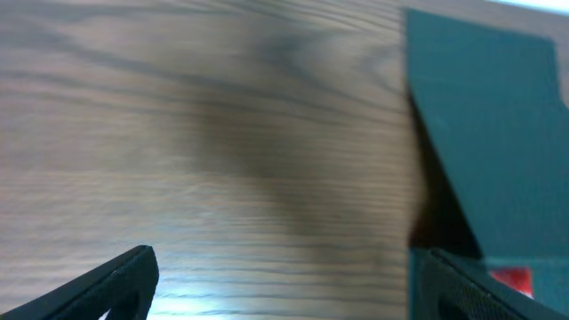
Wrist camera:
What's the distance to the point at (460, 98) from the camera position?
29.9 cm.

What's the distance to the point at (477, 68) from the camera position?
31.2 cm.

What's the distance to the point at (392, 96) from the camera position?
28.2 cm.

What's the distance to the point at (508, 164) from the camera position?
29.5 cm.

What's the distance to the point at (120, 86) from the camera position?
22.8 cm.

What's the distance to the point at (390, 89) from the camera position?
28.3 cm.

